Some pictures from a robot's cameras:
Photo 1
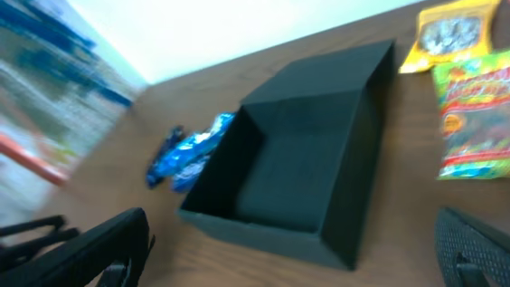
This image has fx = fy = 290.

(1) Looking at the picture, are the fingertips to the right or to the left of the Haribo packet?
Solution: left
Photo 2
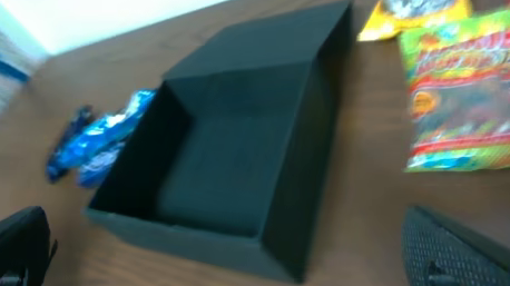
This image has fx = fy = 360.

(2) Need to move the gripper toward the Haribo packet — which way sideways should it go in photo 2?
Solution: right
